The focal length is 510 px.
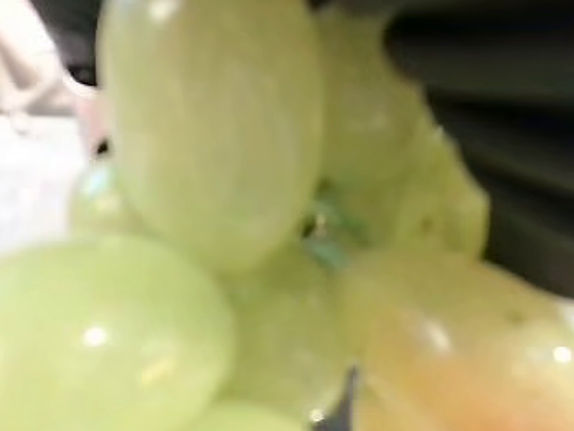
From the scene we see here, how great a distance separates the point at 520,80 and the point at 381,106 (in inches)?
0.84

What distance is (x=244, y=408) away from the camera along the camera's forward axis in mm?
65

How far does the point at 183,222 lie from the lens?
2.63 inches

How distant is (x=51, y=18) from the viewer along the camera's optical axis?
82 mm

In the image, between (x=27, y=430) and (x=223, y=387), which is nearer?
(x=27, y=430)

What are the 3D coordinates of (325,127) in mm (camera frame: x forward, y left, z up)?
(76, -5, 12)

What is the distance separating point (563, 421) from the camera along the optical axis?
0.214ft

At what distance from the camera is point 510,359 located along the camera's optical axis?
0.067 m

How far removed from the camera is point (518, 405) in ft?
0.211

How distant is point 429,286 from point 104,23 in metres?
0.056

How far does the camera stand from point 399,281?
7.6 centimetres

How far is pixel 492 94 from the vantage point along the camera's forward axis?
0.207 ft

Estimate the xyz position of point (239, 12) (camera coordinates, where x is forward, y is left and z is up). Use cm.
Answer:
(6.2, 0.5, 2.3)

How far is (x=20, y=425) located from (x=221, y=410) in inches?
0.97

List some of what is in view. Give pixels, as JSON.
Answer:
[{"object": "grapes", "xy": [200, 369]}]

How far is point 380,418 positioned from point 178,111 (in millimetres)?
62
